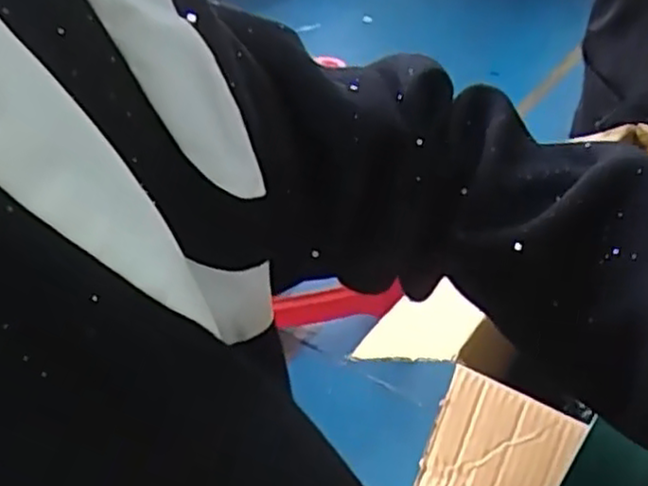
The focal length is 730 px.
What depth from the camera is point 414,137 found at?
12.33 inches

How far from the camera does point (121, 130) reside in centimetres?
22.0

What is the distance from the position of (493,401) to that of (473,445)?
43 millimetres

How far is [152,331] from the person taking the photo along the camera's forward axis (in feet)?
0.75

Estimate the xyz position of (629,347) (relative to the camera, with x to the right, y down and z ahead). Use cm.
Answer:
(12.1, 4.2, 27.6)

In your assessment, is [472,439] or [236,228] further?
[472,439]

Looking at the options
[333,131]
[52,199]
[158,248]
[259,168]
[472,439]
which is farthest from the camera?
[472,439]

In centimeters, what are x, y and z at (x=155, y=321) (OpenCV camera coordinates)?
(-4.9, 2.3, 22.8)

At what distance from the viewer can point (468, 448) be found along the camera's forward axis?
62.3cm

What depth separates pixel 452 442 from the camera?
0.63m

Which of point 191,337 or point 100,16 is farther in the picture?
point 191,337

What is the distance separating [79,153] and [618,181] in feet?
0.64

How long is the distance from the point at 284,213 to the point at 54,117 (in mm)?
94

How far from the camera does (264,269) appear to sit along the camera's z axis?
0.28m

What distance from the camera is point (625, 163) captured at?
0.915 feet

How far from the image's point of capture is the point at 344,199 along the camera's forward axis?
0.952 feet

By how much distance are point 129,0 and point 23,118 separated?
46mm

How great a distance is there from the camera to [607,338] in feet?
0.92

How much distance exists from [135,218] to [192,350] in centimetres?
4.6

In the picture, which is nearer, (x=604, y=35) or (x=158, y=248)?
(x=158, y=248)

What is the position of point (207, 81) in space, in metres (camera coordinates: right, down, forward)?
(-0.036, -0.050, 0.234)

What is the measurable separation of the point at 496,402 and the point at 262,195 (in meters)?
0.42

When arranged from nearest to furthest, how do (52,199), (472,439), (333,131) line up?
(52,199)
(333,131)
(472,439)
